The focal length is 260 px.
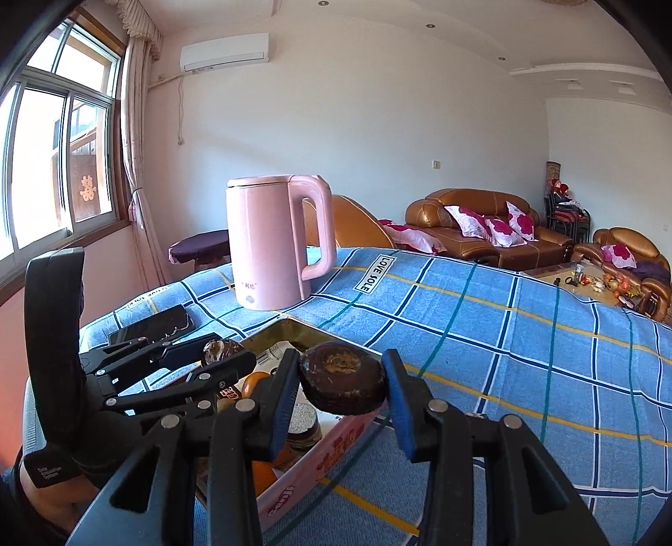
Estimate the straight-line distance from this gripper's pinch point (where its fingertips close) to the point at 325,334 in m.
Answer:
0.151

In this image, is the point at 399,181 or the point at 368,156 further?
the point at 399,181

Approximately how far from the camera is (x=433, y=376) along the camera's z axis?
26.1 cm

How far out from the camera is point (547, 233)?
2425 mm

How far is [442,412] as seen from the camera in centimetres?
7.1

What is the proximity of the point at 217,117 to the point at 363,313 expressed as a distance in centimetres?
228.1

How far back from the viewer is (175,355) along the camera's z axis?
0.162m

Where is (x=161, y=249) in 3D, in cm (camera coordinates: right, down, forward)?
(-163.1, -36.5, 194.1)

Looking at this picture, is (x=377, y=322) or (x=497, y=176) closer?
(x=377, y=322)

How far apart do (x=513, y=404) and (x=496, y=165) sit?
11.417 ft

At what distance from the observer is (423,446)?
0.061 metres

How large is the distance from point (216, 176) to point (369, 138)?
1.457 meters

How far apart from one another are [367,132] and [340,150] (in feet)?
1.087

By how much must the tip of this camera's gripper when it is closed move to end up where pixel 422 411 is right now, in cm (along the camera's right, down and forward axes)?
(2.6, 0.3, -5.5)

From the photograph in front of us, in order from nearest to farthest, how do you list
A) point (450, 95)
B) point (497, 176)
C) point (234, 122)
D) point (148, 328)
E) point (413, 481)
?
point (413, 481)
point (148, 328)
point (234, 122)
point (450, 95)
point (497, 176)

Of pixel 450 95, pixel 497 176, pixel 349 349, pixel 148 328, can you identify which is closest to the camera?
pixel 349 349

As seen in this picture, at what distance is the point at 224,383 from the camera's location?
145 millimetres

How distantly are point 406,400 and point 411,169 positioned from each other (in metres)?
2.728

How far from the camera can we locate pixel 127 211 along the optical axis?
1.435 m

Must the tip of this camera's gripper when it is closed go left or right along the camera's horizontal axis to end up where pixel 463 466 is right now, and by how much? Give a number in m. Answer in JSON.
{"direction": "right", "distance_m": 0.030}

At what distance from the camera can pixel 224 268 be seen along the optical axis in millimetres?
521

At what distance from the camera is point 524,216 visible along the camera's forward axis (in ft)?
7.832

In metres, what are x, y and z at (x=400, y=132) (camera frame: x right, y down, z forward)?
(0.611, -1.575, 2.192)

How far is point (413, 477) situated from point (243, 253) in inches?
14.96

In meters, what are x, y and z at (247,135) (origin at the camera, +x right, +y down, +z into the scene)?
(-0.798, -1.332, 1.847)

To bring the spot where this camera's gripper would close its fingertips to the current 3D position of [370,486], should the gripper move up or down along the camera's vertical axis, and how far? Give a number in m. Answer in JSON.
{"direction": "down", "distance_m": 0.115}
